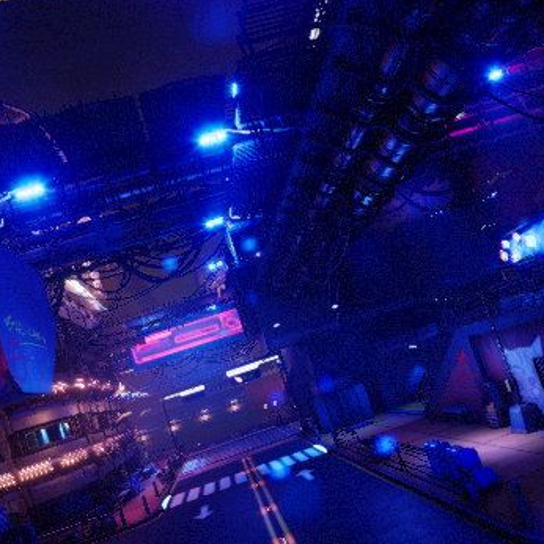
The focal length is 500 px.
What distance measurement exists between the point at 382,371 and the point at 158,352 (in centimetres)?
2795

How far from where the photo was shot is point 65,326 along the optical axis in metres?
40.1

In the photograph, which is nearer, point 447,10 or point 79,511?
point 447,10

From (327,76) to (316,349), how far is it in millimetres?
26924

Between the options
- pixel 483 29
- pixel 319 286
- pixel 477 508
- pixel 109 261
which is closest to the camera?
pixel 483 29

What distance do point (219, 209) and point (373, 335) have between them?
688 inches

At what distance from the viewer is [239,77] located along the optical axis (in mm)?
13165

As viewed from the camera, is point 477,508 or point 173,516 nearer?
point 477,508

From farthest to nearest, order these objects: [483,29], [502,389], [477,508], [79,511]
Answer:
[79,511], [502,389], [477,508], [483,29]

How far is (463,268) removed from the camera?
40432 mm

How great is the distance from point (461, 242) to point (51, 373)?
3238 cm

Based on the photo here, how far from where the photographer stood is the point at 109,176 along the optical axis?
27.5 metres

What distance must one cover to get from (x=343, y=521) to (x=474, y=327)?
36.0 feet

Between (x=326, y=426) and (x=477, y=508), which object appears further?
(x=326, y=426)

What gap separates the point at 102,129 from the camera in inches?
997

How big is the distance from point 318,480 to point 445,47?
736 inches

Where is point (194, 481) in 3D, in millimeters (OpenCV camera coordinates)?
(-5681, 15375, 34785)

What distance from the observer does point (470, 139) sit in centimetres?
3040

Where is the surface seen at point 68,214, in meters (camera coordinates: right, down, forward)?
(-11.61, -3.08, 29.16)

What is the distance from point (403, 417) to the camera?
3249 centimetres

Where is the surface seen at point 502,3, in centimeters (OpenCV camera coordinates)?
(435, -496, 1042)

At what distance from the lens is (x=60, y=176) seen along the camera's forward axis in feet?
88.0

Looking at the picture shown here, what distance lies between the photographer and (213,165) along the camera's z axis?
1117 inches
